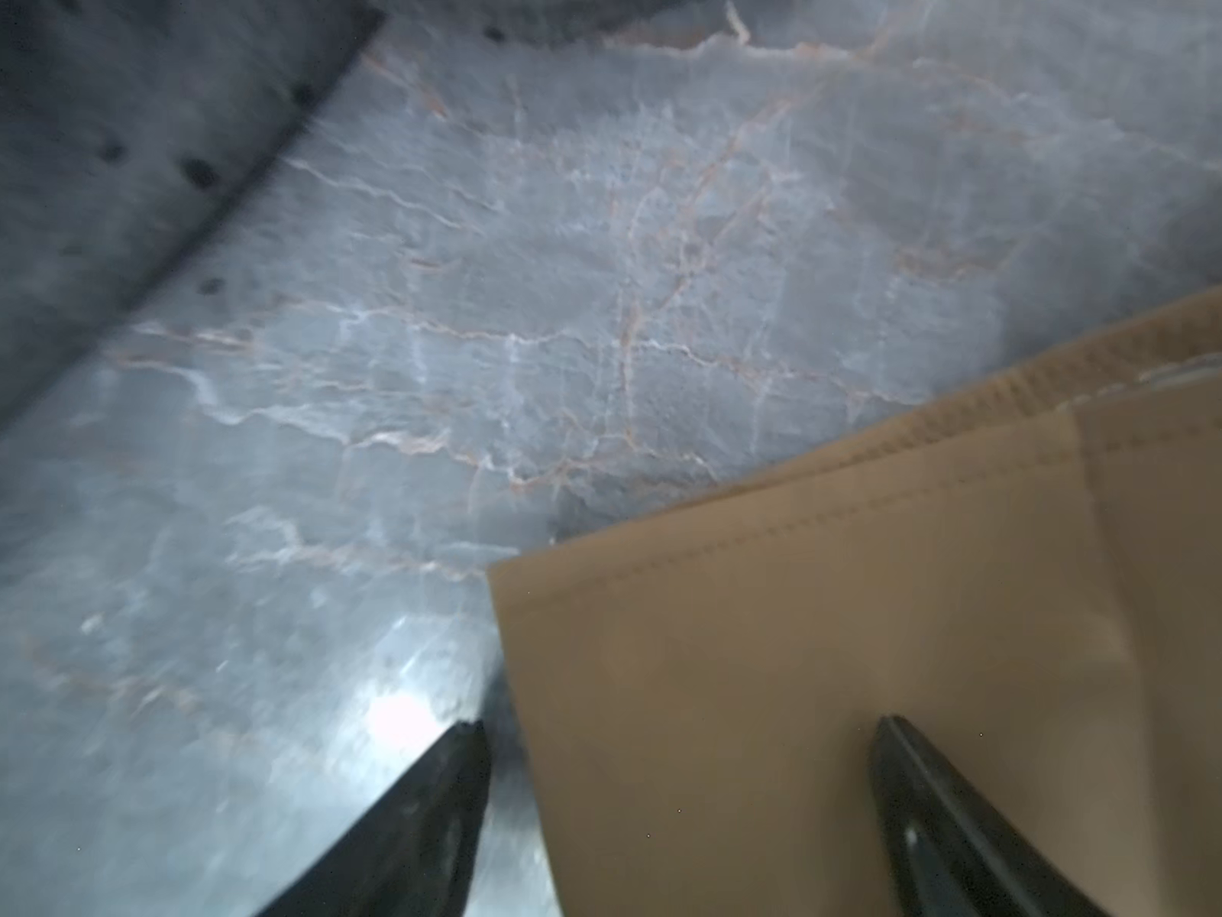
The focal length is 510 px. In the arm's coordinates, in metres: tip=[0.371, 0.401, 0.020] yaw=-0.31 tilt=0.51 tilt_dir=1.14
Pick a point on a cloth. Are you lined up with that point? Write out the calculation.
Cloth: at (1102, 565)
Going straight down, the gripper lands at: (683, 751)
Offset right in the image ≈ 0.078 m
Offset up in the image ≈ 0.032 m
Image right, in the arm's axes = (cos(yaw), sin(yaw)) = (cos(-0.31), sin(-0.31)) = (0.952, -0.305)
Image up, in the arm's axes = (-sin(yaw), cos(yaw)) = (0.305, 0.952)
Move = offset right × image right + offset up × image up = 0.078 × (0.952, -0.305) + 0.032 × (0.305, 0.952) = (0.084, 0.007) m
New position = tip + move = (0.371, 0.401) + (0.084, 0.007) = (0.455, 0.408) m
Length of the move = √(0.084² + 0.007²) = 0.084 m
Lined up (within 0.02 m)? 0.084 ≥ 0.02, so no
